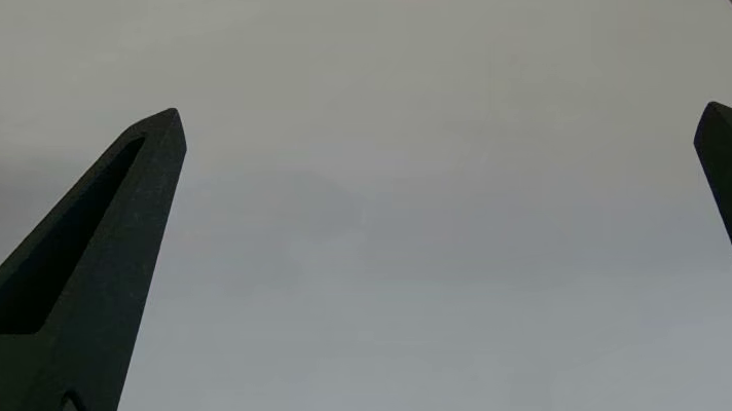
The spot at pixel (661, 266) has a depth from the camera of 35 centimeters.
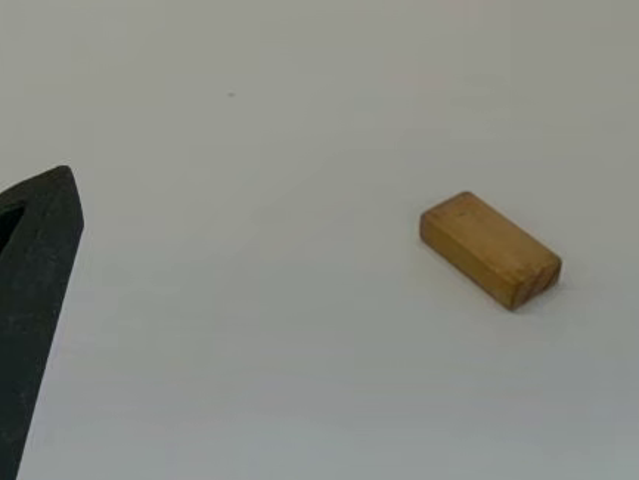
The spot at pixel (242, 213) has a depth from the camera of 44 centimeters.
